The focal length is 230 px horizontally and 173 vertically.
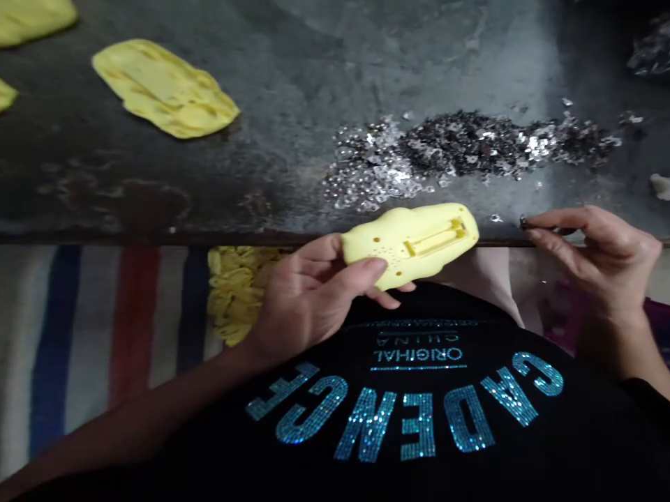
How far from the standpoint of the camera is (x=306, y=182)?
10.29 inches

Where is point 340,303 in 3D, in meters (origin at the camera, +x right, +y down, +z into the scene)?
(0.003, 0.044, 0.156)

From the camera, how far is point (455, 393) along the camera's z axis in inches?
4.98

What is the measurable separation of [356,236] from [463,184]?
0.150 meters

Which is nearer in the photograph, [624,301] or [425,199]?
[624,301]

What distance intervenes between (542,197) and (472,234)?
4.86 inches

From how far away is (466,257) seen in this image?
288 millimetres

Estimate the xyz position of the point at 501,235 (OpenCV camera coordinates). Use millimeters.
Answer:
(169, -23, 200)

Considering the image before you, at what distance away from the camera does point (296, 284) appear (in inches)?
6.95

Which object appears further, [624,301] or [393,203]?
[393,203]

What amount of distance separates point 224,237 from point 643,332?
1.313 ft

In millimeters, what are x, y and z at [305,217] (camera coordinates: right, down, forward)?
(-26, -44, 260)

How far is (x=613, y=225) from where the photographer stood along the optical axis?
0.282 ft

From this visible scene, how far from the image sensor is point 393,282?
166 millimetres

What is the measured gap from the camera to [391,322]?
20.8cm

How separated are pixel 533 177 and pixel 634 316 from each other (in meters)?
0.206

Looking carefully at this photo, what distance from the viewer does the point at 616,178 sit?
0.514ft

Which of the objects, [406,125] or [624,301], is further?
[406,125]

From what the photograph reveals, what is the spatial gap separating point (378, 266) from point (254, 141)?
22.2 centimetres

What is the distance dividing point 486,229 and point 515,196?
0.061 metres

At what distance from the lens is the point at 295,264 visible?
7.02 inches
